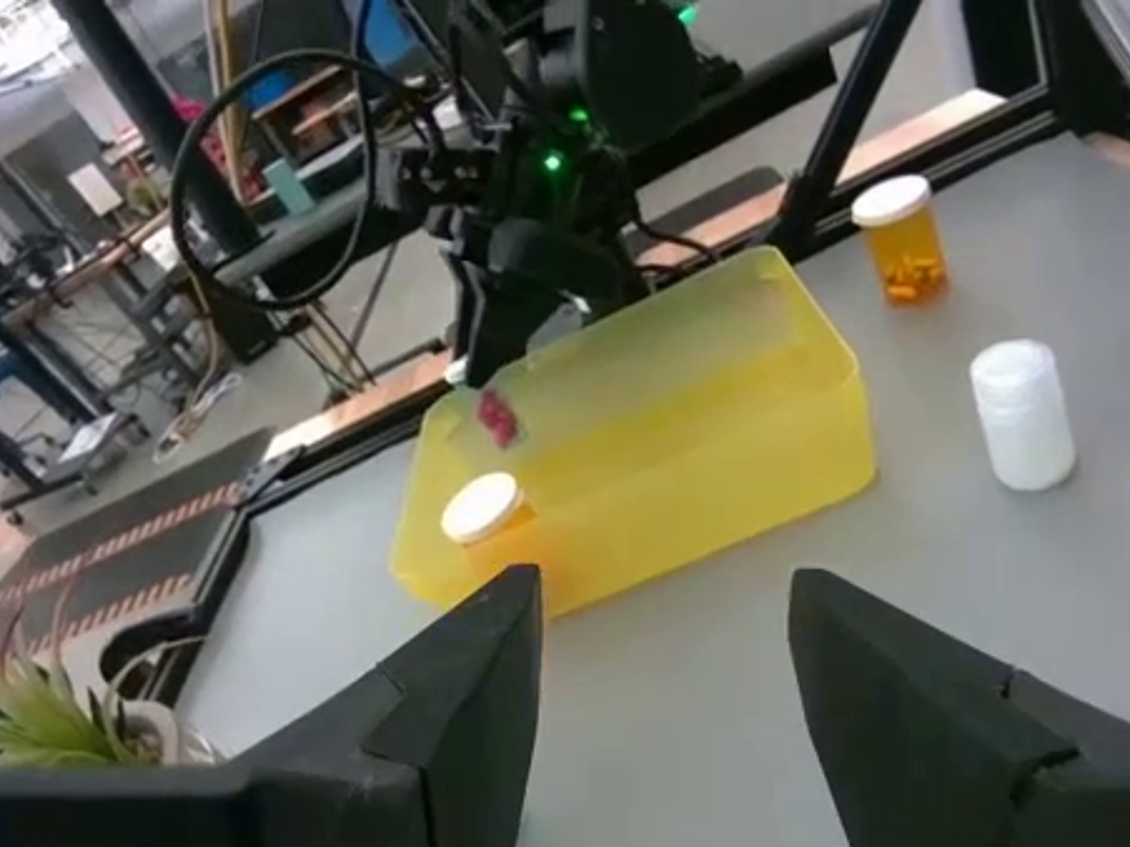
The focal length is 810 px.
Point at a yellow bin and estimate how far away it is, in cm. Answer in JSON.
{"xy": [692, 404], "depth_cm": 52.2}
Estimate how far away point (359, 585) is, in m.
0.543
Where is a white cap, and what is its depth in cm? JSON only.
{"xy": [898, 196], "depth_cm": 48.1}
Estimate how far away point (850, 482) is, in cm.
39.2
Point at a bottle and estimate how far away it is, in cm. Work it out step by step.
Location: (1021, 402)
Edge pixels: (1006, 341), (1041, 490)
Size in the image = √((1041 − 1006)² + (490 − 341)²) = 153 px
Actual size ≈ 6.7 cm
Depth = focal length × actual size / size in the image = 810 × 6.7 / 153 = 35.5 cm
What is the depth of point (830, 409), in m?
0.365
